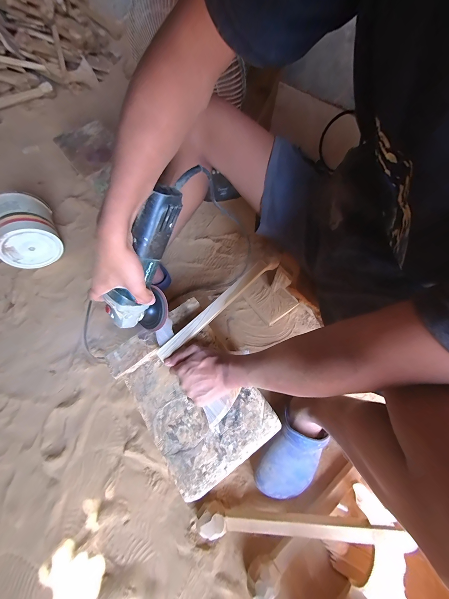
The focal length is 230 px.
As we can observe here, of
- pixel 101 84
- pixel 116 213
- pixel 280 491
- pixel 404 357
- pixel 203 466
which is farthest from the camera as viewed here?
pixel 101 84

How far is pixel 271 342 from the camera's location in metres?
0.67

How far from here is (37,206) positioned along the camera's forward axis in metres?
0.81

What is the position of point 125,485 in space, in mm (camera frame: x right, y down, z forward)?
(-228, 427, 525)

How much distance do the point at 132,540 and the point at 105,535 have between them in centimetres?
6.3

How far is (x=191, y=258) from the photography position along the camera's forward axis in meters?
0.82

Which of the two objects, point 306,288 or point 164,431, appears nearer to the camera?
point 164,431

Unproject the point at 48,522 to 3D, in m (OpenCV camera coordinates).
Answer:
(-0.388, 0.488, 0.504)

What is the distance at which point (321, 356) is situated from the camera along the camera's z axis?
255 mm

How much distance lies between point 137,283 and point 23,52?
172.8 cm

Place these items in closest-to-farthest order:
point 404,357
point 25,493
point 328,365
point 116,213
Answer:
point 404,357
point 328,365
point 116,213
point 25,493

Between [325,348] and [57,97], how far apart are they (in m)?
1.86

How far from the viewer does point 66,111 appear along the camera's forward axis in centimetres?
127.9

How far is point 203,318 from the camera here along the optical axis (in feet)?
1.61

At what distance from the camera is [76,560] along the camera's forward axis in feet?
1.56

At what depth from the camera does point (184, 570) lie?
0.46 m

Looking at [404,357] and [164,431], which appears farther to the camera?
[164,431]

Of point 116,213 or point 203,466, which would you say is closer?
point 116,213

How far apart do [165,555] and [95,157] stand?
1.15 m

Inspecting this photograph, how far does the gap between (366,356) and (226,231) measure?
738 mm

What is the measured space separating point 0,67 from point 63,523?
1.92m

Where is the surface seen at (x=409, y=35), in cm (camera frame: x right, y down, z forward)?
(14.5, -20.7, 17.9)

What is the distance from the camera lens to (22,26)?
120.4cm
